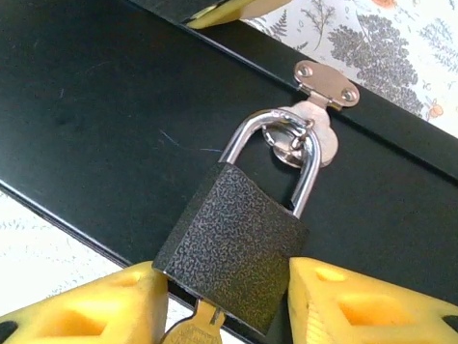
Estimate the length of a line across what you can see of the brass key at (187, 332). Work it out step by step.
True size: about 1.1 cm
Opposite edges: (167, 331), (220, 335)
Apparent size = sqrt((220 - 167)^2 + (335 - 331)^2) = 53 px
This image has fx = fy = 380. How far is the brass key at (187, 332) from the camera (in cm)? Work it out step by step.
Depth = focal length * true size / apparent size = 380 * 1.1 / 53 = 7.9 cm
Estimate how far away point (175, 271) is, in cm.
8.0
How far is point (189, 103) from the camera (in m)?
0.113
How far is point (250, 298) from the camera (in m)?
0.083
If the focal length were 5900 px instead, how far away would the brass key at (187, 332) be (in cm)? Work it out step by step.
Depth = focal length * true size / apparent size = 5900 * 1.1 / 53 = 122.5 cm
